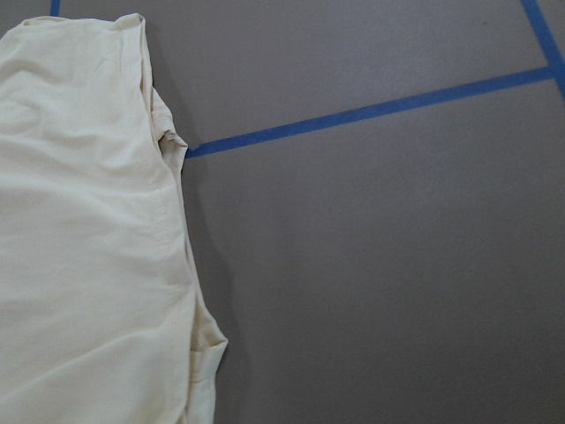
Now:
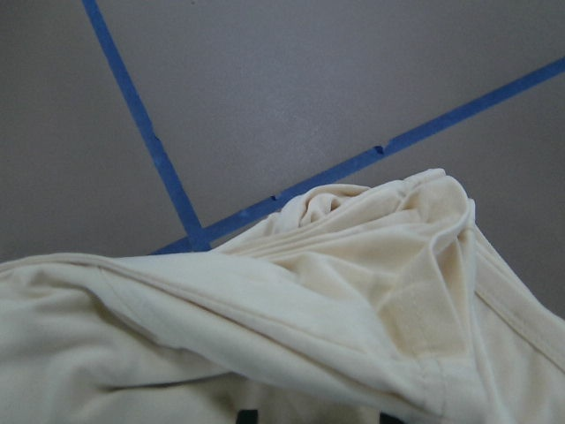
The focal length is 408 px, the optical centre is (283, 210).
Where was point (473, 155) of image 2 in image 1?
[257, 173]
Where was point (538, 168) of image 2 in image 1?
[303, 199]
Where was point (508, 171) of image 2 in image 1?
[277, 195]
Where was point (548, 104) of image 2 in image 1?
[350, 142]
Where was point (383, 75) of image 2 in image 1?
[227, 84]
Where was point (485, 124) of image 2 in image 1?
[283, 148]
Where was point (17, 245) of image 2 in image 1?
out of view
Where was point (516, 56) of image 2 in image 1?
[350, 87]
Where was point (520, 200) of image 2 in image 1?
[271, 223]
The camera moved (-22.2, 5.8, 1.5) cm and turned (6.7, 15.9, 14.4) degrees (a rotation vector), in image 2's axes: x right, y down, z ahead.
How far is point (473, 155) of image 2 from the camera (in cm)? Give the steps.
Same point in image 1: (257, 173)
Lens distortion: small
Without the rotation = (257, 173) rotated by (-6.7, -15.9, -14.4) degrees = (137, 243)
Shift in x = 137 - 473 = -336 px
Pixels from centre = 137 - 283 = -146 px
Depth = (focal length * move right - pixels from centre * move ahead) / shift = (408 * (-22.2) - (-146) * 1.5) / (-336) = (-9057.6 - (-219)) / (-336) = -8838.6 / (-336) = 26.3 cm
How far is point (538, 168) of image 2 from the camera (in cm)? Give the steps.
Same point in image 1: (303, 199)
Lens distortion: small
Without the rotation = (303, 199) rotated by (-6.7, -15.9, -14.4) degrees = (192, 257)
Shift in x = 192 - 538 = -346 px
Pixels from centre = 192 - 283 = -91 px
Depth = (focal length * move right - pixels from centre * move ahead) / shift = (408 * (-22.2) - (-91) * 1.5) / (-346) = (-9057.6 - (-136.5)) / (-346) = -8921.1 / (-346) = 25.8 cm
